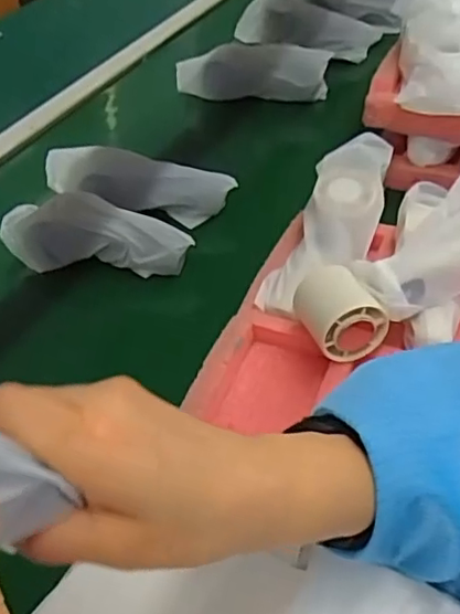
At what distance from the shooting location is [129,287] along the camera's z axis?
0.648 meters

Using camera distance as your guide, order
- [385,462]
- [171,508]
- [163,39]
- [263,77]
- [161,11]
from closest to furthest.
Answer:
[171,508], [385,462], [263,77], [163,39], [161,11]

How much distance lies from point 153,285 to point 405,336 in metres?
0.251

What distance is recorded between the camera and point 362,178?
0.595 meters

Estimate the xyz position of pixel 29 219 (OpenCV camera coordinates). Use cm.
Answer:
(-19.4, -8.4, 62.4)

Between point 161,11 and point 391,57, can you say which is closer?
point 391,57

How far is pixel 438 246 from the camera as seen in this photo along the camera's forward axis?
50.0cm

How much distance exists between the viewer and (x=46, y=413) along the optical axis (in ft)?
0.767

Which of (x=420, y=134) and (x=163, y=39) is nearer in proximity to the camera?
(x=420, y=134)

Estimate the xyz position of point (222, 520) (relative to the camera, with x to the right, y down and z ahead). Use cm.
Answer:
(-0.3, 8.3, 25.1)

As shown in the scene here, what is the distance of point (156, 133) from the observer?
0.906 m

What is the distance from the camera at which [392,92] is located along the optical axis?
680 millimetres

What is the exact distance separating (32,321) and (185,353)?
0.512 feet

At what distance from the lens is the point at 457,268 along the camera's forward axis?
19.63 inches

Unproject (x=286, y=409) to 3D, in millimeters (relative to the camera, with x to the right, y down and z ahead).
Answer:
(42, 77, 493)

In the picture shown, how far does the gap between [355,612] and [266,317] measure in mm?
250

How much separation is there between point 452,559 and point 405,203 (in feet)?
1.169

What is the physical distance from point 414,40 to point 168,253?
0.326m

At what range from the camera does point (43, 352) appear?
0.635 meters

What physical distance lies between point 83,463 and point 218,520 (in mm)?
59

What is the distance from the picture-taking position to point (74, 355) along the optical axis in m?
0.642

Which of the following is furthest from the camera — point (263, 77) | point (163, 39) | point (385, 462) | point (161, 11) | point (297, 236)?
point (161, 11)
